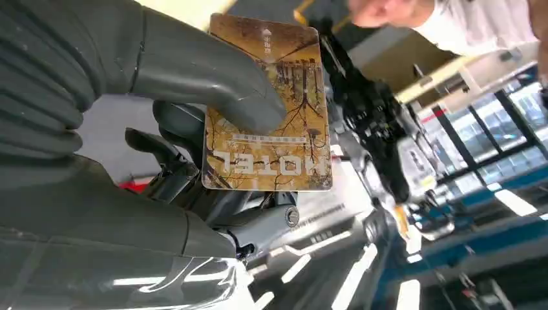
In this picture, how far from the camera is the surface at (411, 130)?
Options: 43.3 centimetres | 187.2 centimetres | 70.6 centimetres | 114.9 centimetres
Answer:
187.2 centimetres
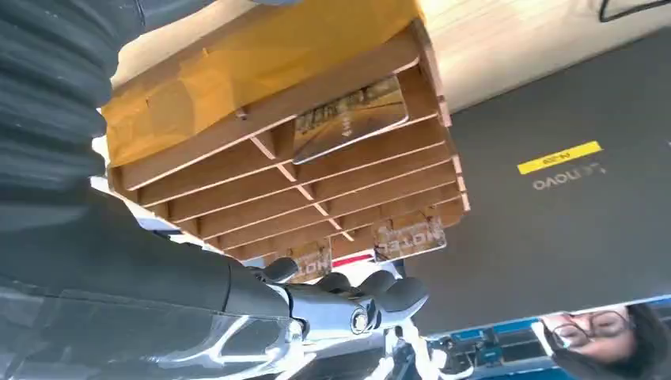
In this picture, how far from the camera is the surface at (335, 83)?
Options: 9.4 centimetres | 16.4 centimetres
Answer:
16.4 centimetres
